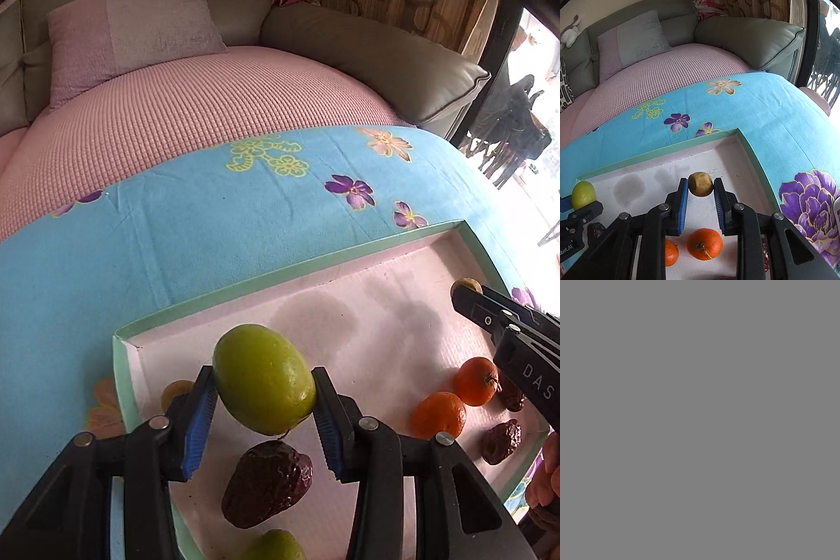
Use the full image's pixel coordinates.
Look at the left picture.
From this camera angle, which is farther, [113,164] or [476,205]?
[476,205]

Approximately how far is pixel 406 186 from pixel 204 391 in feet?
0.90

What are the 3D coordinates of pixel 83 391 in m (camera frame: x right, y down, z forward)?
(-0.127, 0.070, 0.125)

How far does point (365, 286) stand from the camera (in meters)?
0.18

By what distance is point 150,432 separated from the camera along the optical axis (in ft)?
0.21

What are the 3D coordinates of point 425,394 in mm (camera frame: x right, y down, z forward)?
(103, 76, 152)

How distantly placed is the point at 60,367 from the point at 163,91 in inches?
15.51

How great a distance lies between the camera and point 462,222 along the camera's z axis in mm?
203

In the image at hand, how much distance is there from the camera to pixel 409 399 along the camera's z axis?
14.9 centimetres

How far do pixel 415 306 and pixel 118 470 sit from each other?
20.5 cm

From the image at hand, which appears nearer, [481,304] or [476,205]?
[481,304]

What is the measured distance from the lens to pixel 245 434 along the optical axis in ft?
0.42

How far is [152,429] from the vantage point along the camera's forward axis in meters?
0.07

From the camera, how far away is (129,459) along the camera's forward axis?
5.1cm

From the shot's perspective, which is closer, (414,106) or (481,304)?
(481,304)

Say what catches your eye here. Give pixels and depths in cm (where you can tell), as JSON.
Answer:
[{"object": "pink-covered sofa", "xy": [170, 95], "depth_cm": 29.2}, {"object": "mint-rimmed tray", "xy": [300, 269], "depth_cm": 15.7}, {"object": "blue flowered cloth", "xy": [126, 259], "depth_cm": 17.2}, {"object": "small tan fruit", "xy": [176, 390]}, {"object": "dark wrinkled fruit", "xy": [266, 485], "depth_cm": 9.3}, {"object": "green fruit", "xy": [264, 379], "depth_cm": 9.1}]

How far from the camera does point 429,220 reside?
0.23m

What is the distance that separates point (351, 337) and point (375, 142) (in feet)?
0.85
